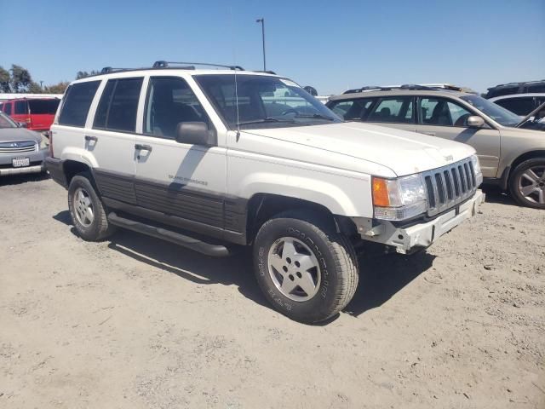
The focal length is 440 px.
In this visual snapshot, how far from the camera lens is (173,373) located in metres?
2.88

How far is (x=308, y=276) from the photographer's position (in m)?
3.41

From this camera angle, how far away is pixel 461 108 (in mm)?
7258

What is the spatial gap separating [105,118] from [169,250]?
5.46 feet

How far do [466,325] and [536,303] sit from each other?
79 cm

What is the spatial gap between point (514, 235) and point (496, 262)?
1063 millimetres

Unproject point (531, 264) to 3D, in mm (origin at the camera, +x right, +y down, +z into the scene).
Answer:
(2663, 617, 4531)

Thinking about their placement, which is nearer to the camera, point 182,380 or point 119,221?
point 182,380

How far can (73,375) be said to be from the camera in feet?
9.44

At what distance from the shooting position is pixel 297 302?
3.49m

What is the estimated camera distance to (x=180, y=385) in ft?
9.04

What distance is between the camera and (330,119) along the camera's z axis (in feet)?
14.9

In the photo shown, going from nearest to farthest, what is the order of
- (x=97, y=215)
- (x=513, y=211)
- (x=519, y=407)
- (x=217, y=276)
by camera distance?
(x=519, y=407)
(x=217, y=276)
(x=97, y=215)
(x=513, y=211)

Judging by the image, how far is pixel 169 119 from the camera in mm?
4219

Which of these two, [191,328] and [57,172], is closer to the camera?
[191,328]

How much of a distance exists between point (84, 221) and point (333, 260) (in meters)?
3.62

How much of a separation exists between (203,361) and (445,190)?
220 centimetres

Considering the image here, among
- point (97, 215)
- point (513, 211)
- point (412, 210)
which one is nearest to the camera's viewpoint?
point (412, 210)

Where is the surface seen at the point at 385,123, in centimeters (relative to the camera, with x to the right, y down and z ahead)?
(201, -143, 785)

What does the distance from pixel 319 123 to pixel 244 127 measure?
0.86 metres

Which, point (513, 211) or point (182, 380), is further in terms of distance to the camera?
point (513, 211)

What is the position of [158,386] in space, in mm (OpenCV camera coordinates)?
(-711, 1137, 2758)

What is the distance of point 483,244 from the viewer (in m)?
5.14
